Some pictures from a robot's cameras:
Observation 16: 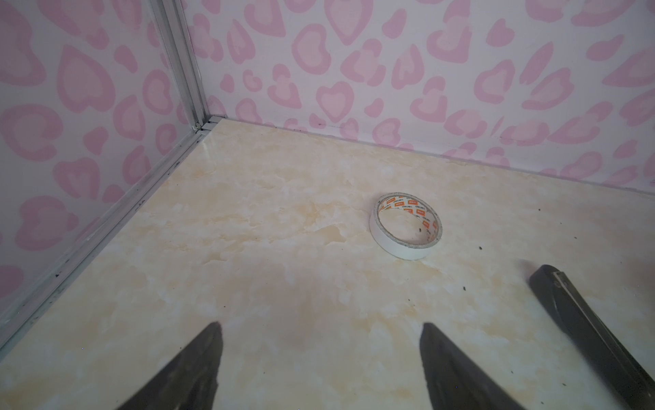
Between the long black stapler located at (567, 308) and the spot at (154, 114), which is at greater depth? the spot at (154, 114)
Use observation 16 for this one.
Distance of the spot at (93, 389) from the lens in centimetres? 19.1 cm
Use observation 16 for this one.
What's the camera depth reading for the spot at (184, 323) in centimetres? 22.7 cm
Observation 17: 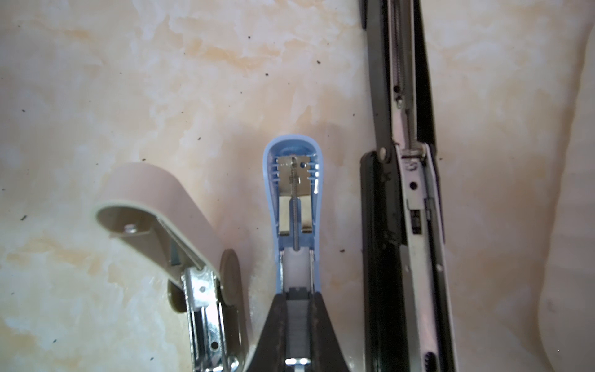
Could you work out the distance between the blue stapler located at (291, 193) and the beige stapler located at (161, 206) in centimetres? 5.5 cm
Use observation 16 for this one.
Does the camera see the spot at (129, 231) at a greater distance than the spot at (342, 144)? no
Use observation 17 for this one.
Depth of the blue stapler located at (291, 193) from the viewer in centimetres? 10.2 cm
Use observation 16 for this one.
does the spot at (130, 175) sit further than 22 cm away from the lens yes
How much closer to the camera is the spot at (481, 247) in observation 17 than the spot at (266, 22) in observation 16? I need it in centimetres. 26.4 cm
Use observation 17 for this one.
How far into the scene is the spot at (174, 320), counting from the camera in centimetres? 12.0 cm
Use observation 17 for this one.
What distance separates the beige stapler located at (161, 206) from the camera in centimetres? 6.3 cm
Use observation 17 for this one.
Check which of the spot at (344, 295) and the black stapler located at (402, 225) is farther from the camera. the spot at (344, 295)
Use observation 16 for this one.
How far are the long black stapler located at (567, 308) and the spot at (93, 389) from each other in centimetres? 45.9 cm
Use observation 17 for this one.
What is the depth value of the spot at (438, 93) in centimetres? 12.9 cm
